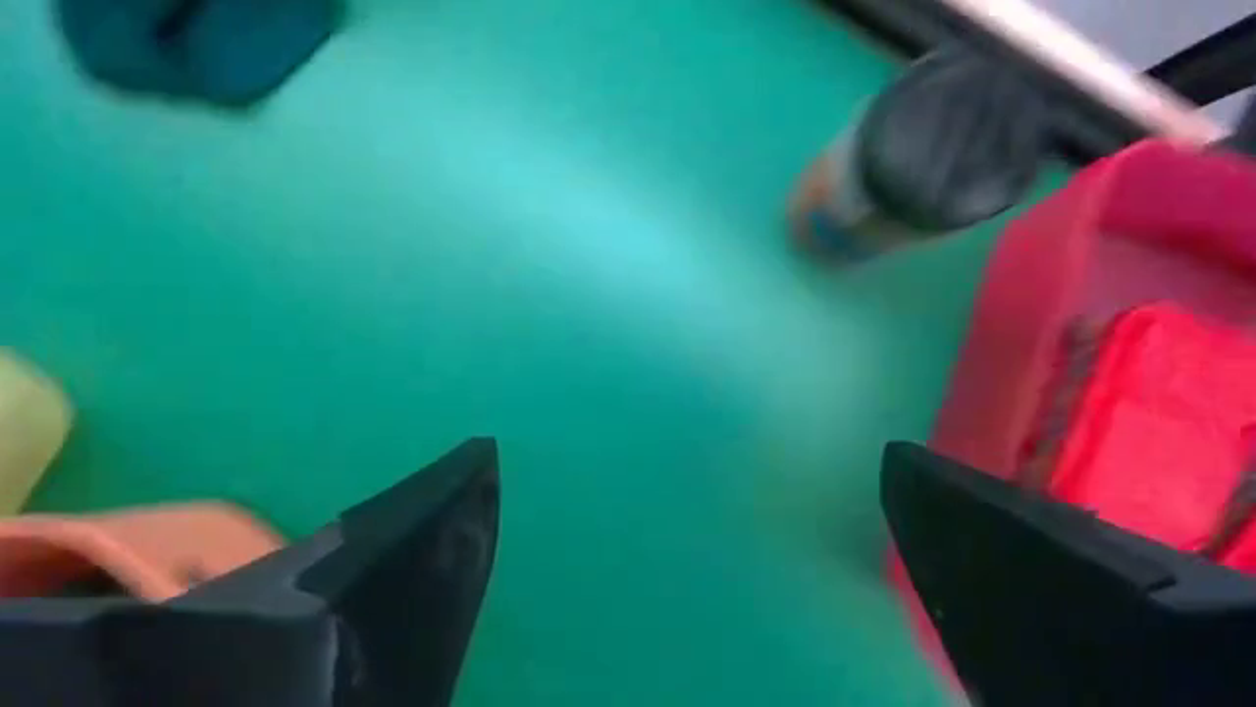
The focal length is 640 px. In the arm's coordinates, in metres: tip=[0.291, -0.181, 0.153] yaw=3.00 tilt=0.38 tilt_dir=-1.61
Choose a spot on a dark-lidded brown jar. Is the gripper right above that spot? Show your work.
Dark-lidded brown jar: at (913, 158)
Where the gripper would land: (673, 407)
Error right in the picture ≈ 0.061 m
Error up in the picture ≈ 0.072 m
Picture right, in the arm's axes = (cos(yaw), sin(yaw)) = (cos(3.00), sin(3.00)) = (-0.990, 0.141)
Picture up, in the arm's axes = (-sin(yaw), cos(yaw)) = (-0.141, -0.990)
Move = error right × picture right + error up × picture up = 0.061 × (-0.990, 0.141) + 0.072 × (-0.141, -0.990) = (-0.071, -0.063) m
Goal = tip + move = (0.291, -0.181) + (-0.071, -0.063) = (0.220, -0.244) m
Distance to move = √((-0.071)² + (-0.063)²) = 0.095 m
Lined up (within 0.02 m)? 0.095 ≥ 0.02, so no
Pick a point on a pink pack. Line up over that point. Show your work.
Pink pack: at (1158, 415)
Where the gripper would land: (673, 407)
Error right in the picture ≈ 0.139 m
Error up in the picture ≈ 0.003 m
Picture right, in the arm's axes = (cos(yaw), sin(yaw)) = (cos(3.00), sin(3.00)) = (-0.990, 0.141)
Picture up, in the arm's axes = (-sin(yaw), cos(yaw)) = (-0.141, -0.990)
Move = error right × picture right + error up × picture up = 0.139 × (-0.990, 0.141) + 0.003 × (-0.141, -0.990) = (-0.138, 0.017) m
Goal = tip + move = (0.291, -0.181) + (-0.138, 0.017) = (0.153, -0.164) m
Distance to move = √((-0.138)² + 0.017²) = 0.139 m
Lined up already (within 0.02 m)? 0.139 ≥ 0.02, so no
